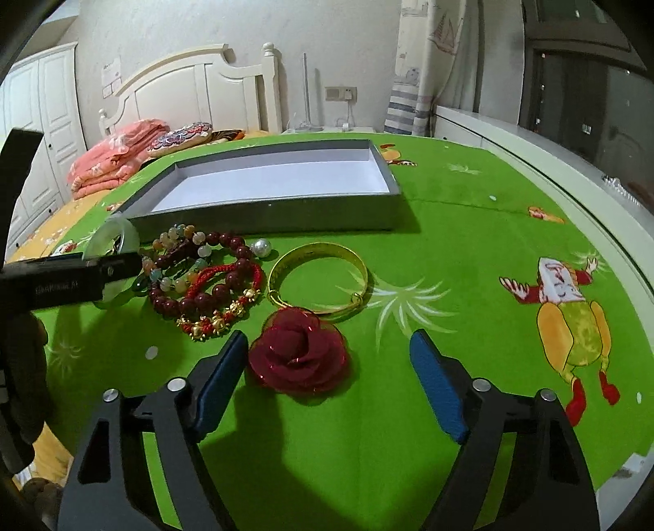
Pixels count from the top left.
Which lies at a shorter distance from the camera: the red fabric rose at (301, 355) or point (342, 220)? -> The red fabric rose at (301, 355)
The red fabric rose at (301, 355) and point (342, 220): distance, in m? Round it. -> 0.12m
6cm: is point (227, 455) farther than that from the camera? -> Yes
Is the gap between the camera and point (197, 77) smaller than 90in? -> Yes
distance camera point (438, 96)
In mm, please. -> 705mm
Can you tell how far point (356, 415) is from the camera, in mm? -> 97mm
